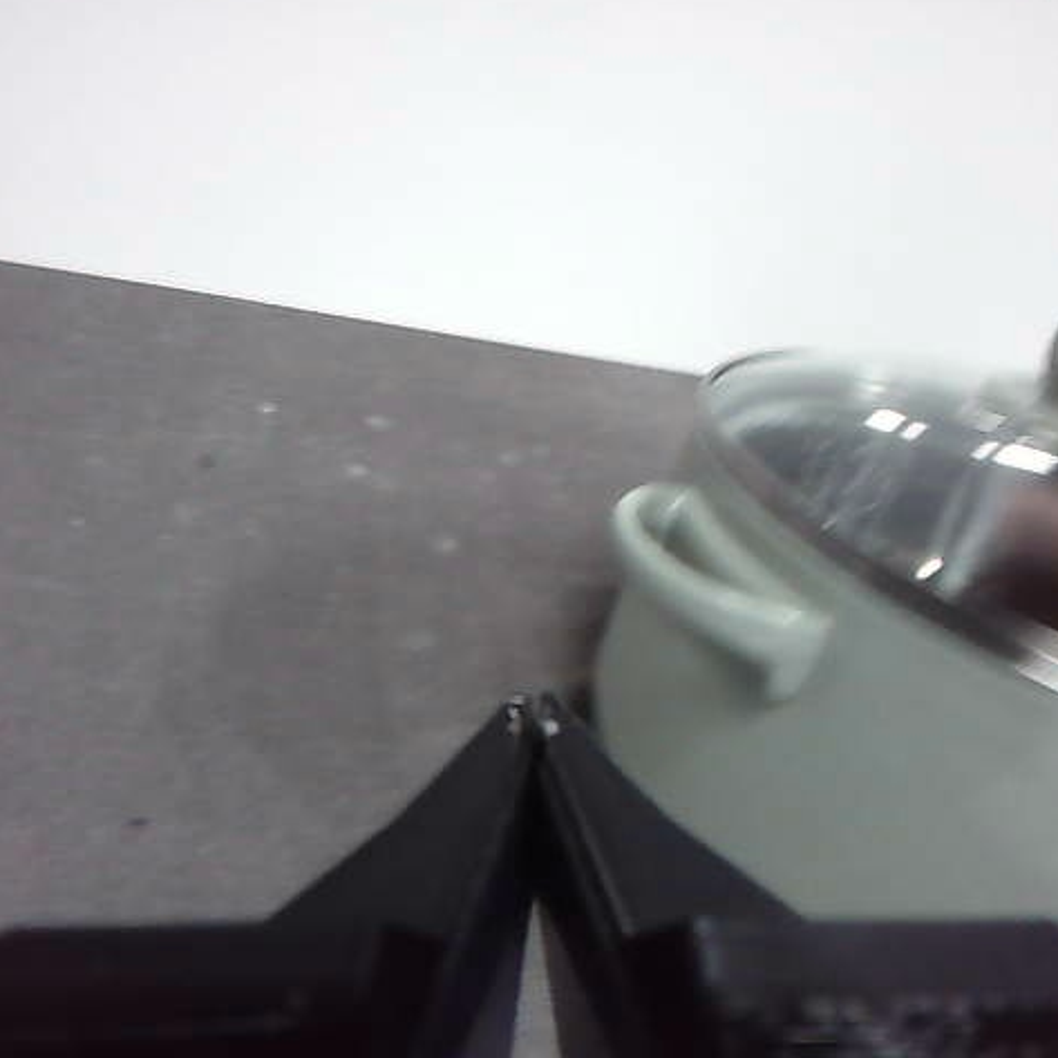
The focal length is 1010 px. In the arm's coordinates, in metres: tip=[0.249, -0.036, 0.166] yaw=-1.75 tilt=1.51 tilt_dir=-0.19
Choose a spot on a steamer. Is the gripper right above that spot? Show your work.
Steamer: at (851, 701)
Where the gripper would land: below the image
Error right in the image: about 0.092 m
Error up in the image: about 0.101 m
Image right, in the arm's axes = (cos(yaw), sin(yaw)) = (cos(-1.75), sin(-1.75)) = (-0.178, -0.984)
Image up, in the arm's axes = (-sin(yaw), cos(yaw)) = (0.984, -0.178)
Move = error right * image right + error up * image up = 0.092 * (-0.178, -0.984) + 0.101 * (0.984, -0.178) = (0.083, -0.109) m
Target = tip + move = (0.249, -0.036) + (0.083, -0.109) = (0.332, -0.145) m
Distance to move = sqrt(0.083^2 + (-0.109)^2) = 0.137 m
Lined up (within 0.02 m)? 0.137 >= 0.02, so no
